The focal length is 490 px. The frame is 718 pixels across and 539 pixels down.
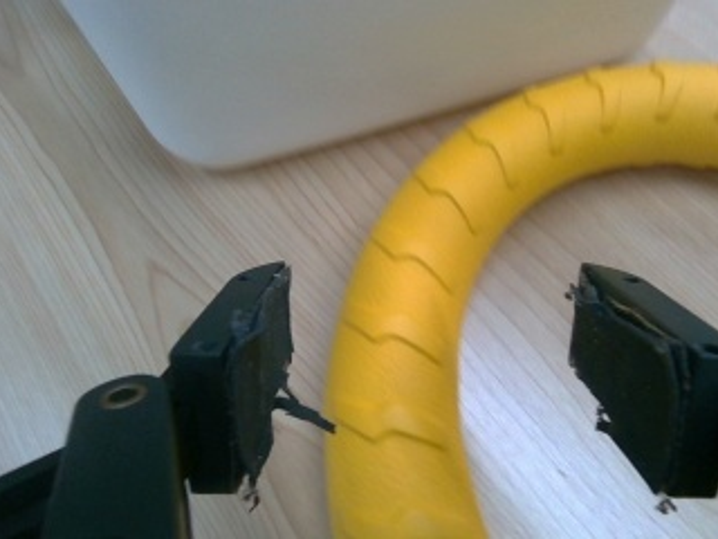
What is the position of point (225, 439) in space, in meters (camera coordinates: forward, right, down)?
(0.071, -0.019, 0.024)

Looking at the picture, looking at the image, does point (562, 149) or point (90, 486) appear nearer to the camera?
point (90, 486)

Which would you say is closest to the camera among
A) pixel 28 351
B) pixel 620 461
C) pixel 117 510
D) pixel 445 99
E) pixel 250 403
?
pixel 117 510

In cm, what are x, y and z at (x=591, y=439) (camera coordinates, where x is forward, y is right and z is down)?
(16.2, 8.0, 5.8)

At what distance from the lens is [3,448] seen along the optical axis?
17.1 cm

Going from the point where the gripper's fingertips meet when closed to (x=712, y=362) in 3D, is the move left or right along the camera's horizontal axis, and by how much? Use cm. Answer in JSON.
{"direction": "right", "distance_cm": 3.1}

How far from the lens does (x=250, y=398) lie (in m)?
0.077

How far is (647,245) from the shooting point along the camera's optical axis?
19.2 cm

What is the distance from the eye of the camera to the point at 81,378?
180mm

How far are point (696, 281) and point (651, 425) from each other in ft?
0.480

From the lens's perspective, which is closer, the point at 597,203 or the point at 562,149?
the point at 562,149

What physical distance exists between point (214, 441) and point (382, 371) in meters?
0.071

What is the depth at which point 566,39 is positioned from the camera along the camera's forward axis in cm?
20.2

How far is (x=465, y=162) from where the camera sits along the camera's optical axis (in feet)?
0.539

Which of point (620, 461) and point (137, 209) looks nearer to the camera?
point (620, 461)

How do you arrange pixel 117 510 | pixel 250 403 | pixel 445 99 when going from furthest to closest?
pixel 445 99, pixel 250 403, pixel 117 510

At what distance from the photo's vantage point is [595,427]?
163 millimetres

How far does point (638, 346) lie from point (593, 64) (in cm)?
19.9

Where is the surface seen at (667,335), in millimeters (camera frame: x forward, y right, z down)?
(69, 45, 10)

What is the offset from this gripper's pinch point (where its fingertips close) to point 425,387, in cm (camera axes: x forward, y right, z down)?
(2.3, 0.3, 2.6)

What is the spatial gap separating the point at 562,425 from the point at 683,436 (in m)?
0.106

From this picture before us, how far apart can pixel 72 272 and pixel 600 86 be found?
216 millimetres

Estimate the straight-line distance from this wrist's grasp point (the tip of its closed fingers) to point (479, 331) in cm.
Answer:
7.6

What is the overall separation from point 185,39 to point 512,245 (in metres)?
0.137

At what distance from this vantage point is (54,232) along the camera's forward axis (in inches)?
8.19

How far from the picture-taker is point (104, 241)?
0.205 metres

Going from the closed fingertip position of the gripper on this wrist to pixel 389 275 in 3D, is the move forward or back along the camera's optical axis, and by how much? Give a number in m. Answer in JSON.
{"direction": "forward", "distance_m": 0.038}
